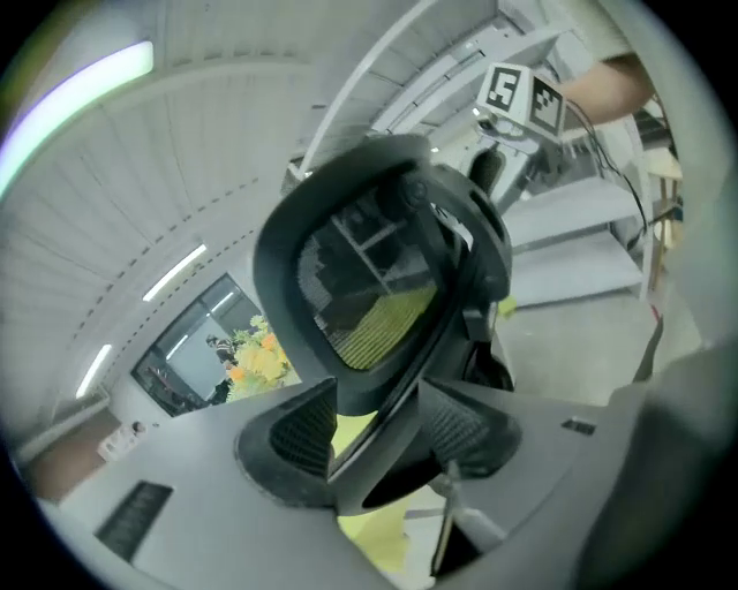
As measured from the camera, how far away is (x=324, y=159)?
1.30 m

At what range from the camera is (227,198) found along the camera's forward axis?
2007mm

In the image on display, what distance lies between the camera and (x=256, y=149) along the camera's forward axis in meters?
1.65

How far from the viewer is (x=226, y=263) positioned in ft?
11.28

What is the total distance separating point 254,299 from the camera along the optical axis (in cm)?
375.2

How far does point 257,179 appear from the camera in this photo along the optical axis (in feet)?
7.24

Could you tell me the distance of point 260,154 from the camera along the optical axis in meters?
1.78

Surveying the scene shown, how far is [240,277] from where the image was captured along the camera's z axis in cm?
362.0
